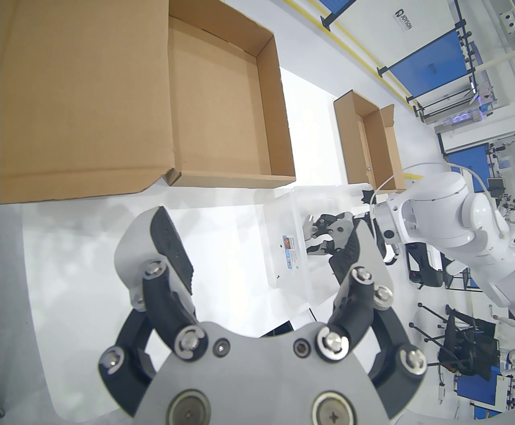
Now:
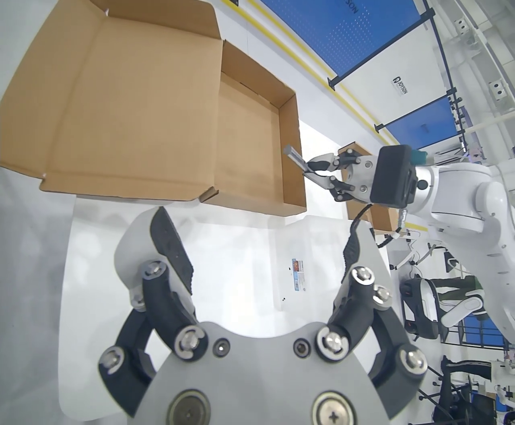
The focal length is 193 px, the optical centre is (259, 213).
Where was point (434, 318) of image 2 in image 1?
[439, 268]
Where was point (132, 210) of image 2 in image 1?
[88, 207]
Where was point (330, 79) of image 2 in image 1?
[323, 18]
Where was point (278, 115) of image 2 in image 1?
[256, 66]
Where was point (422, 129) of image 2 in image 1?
[428, 70]
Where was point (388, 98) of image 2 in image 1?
[390, 35]
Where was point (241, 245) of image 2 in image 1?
[225, 227]
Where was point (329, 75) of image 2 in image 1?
[322, 12]
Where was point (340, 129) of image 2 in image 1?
[339, 76]
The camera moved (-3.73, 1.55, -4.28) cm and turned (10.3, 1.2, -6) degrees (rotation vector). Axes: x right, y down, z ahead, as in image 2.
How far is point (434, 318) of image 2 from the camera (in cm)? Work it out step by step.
Match in image 1: (439, 268)
Lens distortion: too large to triangulate
Depth by eye ≈ 217.8 cm
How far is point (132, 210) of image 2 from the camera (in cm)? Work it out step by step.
Match in image 1: (88, 207)
Lens distortion: too large to triangulate
Depth by eye ≈ 26.9 cm
